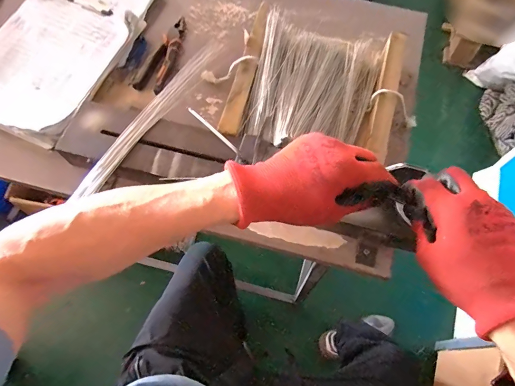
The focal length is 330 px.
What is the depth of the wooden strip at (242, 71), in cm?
57.1
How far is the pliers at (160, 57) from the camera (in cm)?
64.0
